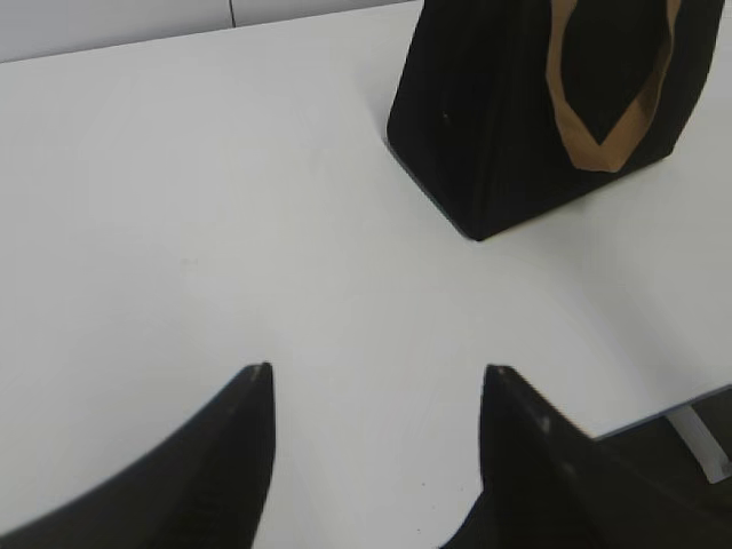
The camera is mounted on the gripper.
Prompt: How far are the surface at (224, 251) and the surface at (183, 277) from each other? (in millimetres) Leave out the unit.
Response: 37

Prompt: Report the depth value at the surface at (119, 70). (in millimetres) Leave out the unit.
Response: 575

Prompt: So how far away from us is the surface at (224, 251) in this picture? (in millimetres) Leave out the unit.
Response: 436

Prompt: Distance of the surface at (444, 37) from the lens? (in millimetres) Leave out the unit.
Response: 401

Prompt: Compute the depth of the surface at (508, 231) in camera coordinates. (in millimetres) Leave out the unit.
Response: 462

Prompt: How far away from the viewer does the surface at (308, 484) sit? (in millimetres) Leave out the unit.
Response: 331

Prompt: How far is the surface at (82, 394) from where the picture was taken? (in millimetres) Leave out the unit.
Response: 359

